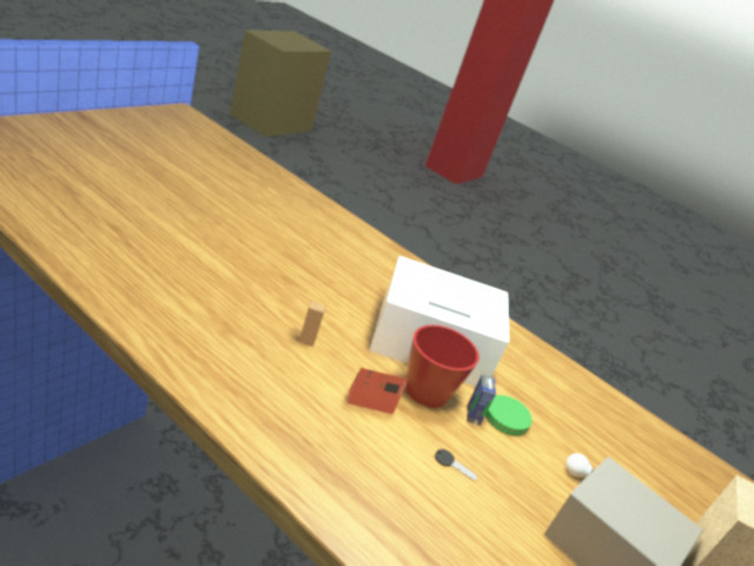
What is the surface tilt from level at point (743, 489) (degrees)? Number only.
2
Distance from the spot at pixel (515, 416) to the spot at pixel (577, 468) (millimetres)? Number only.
91
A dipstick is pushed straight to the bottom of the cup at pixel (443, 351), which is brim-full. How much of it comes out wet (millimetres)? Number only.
65
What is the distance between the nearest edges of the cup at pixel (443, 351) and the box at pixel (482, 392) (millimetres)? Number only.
13
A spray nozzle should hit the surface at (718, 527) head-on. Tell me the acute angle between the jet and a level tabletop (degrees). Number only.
0
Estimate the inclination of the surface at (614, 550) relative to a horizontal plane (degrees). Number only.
90
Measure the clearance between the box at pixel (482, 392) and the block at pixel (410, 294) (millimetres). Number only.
40
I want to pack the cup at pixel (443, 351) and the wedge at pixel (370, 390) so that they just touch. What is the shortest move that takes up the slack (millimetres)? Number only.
22
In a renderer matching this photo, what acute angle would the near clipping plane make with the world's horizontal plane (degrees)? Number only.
59
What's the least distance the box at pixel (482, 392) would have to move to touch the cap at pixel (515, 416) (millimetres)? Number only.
5
